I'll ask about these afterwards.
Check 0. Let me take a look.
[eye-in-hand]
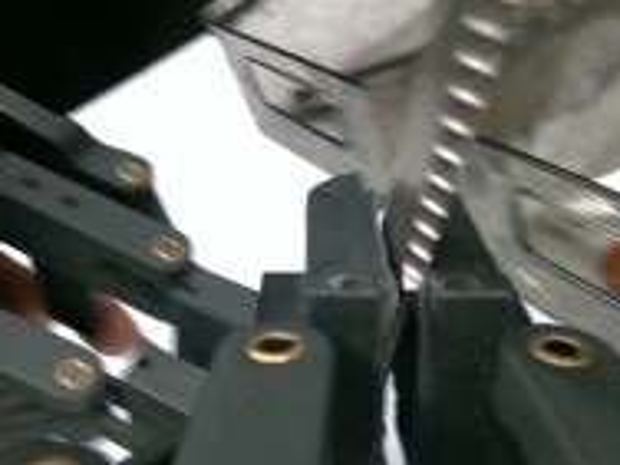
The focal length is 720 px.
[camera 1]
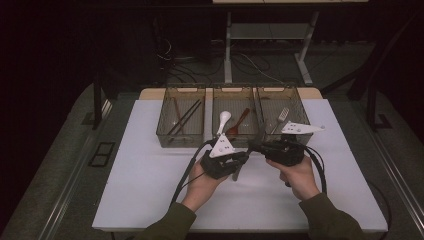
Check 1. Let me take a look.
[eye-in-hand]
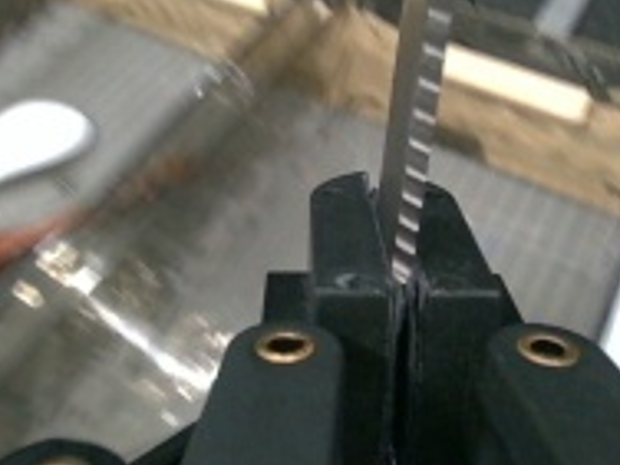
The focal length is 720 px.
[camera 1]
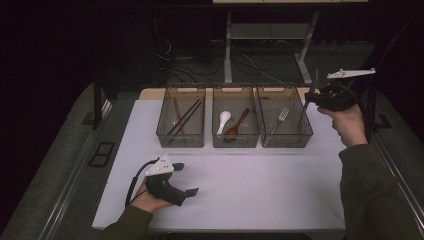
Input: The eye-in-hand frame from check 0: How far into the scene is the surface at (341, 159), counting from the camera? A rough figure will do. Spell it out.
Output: Thirty-four centimetres
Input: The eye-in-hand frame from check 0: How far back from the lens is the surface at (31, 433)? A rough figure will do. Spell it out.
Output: Thirteen centimetres
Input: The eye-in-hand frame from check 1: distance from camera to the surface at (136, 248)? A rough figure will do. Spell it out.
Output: Twenty-nine centimetres
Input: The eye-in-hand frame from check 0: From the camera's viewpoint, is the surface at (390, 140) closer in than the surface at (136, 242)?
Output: No
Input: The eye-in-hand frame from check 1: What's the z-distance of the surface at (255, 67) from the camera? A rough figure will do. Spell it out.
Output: Thirty-one centimetres
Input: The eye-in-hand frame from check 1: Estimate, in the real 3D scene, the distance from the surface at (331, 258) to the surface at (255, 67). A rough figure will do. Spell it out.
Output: Twenty-four centimetres
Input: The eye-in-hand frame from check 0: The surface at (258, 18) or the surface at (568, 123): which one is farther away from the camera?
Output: The surface at (258, 18)
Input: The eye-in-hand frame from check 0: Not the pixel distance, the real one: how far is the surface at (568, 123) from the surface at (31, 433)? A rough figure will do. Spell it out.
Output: Twenty-four centimetres
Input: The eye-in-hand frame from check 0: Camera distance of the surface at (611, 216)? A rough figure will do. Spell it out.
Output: Twenty centimetres
